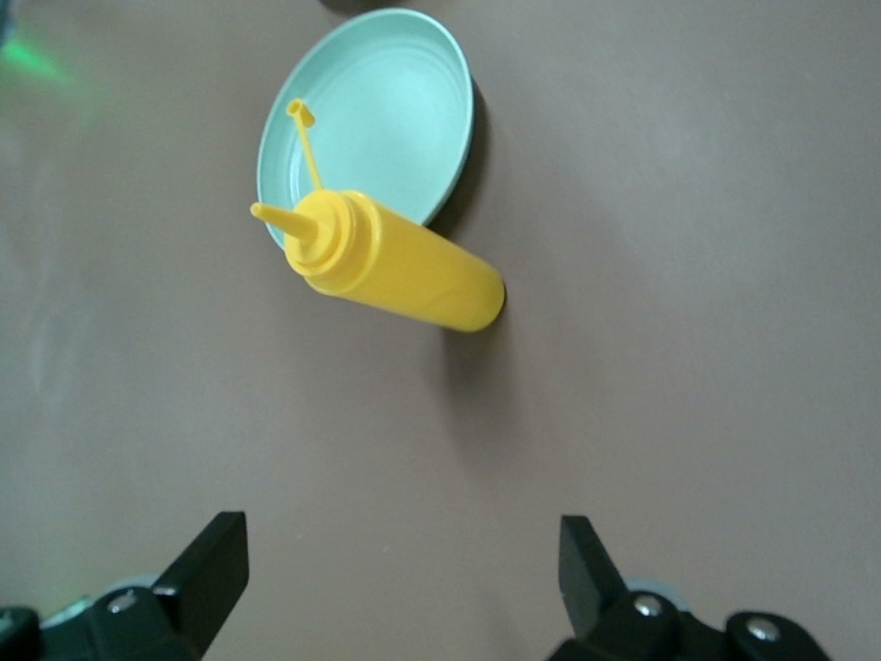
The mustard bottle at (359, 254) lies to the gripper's left.
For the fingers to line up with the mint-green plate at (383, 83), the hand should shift 3.4cm left.
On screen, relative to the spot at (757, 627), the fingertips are higher.
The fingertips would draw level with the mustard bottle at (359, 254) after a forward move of 6.4cm.
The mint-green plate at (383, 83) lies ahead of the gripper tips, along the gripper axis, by 27.5cm.
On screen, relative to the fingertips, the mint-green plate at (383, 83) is higher.
